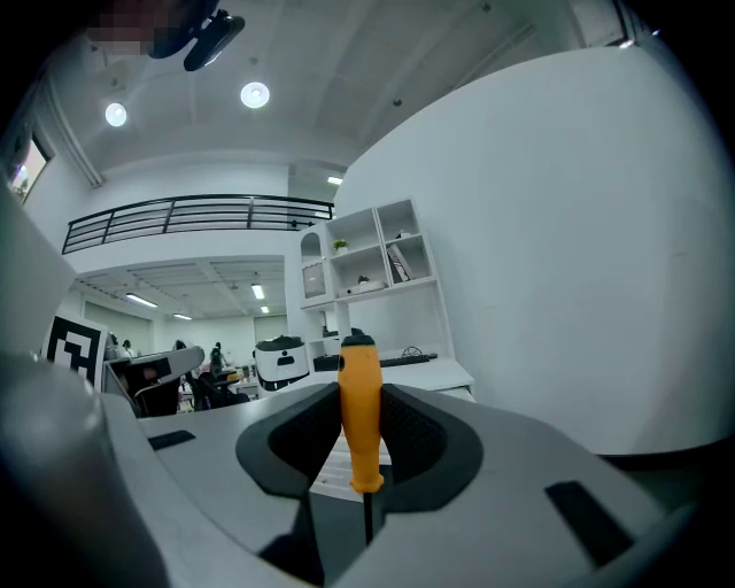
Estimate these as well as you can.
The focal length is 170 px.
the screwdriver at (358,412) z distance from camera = 0.1 meters
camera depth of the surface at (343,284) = 1.3 meters
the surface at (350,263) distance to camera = 1.3 meters
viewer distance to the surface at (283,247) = 2.3 meters
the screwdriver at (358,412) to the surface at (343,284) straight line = 1.3 meters
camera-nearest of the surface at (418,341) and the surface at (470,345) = The surface at (470,345)
